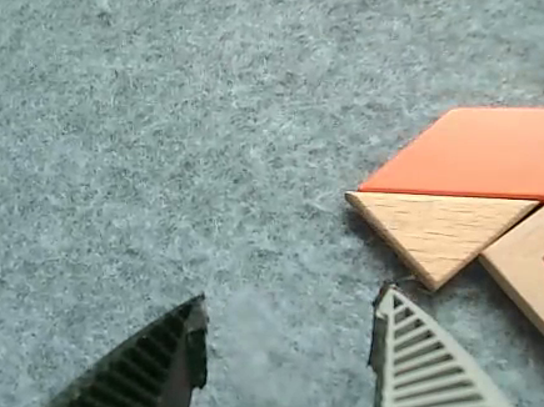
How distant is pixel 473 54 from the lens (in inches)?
6.74

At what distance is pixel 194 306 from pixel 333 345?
0.045 meters

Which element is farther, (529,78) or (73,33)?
(73,33)

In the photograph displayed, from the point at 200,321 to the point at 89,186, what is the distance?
7.8 centimetres

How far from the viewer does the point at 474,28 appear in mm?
174

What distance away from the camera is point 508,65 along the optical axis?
0.168 m

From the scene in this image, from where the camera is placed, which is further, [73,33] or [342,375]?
[73,33]

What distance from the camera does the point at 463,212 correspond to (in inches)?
5.74

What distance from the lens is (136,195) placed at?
0.175m

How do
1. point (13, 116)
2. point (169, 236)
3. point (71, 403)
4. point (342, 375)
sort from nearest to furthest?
point (71, 403)
point (342, 375)
point (169, 236)
point (13, 116)

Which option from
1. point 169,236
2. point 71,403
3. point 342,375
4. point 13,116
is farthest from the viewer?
point 13,116

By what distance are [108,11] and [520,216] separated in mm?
149

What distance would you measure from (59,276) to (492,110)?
0.441ft

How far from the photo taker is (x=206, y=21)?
0.191 m

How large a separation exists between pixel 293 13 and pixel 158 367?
127 millimetres

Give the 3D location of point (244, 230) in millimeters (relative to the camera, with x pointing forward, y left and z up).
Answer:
(165, 8, -8)

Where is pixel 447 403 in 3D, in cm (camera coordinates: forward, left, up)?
(9.1, -2.8, -3.2)

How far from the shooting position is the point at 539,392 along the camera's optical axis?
5.49 inches

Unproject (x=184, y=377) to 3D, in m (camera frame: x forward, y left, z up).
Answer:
(0.113, 0.018, -0.036)

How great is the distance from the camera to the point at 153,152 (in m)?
0.179

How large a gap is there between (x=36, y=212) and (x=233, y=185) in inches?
2.57

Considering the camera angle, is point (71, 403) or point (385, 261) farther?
point (385, 261)

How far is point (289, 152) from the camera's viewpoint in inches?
6.71
